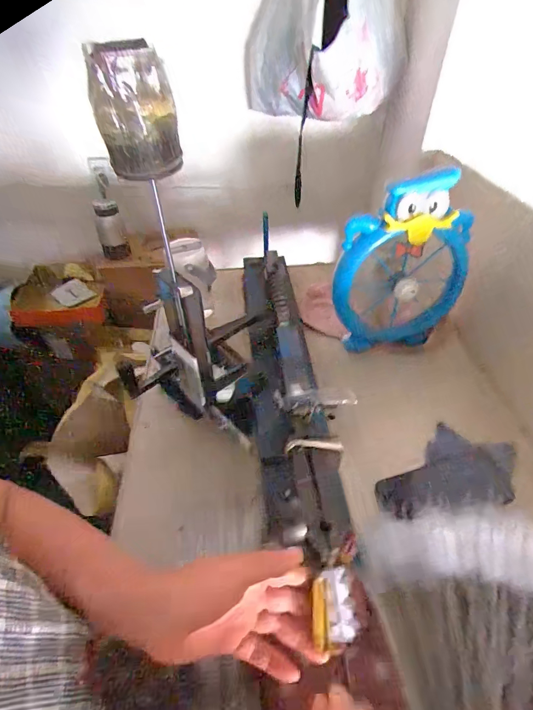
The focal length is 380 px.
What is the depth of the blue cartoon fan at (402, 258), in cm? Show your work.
Edge pixels: (406, 178), (406, 346)
Real span ≈ 28.7 cm
Span in pixels = 346 − 178 = 168 px
Depth = focal length × real span / span in pixels = 380 × 28.7 / 168 = 64.9 cm
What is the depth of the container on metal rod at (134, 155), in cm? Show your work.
Edge pixels: (105, 41), (175, 284)
Real span ≈ 20.0 cm
Span in pixels = √((175 − 105)² + (284 − 41)²) = 253 px
Depth = focal length × real span / span in pixels = 380 × 20.0 / 253 = 30.0 cm
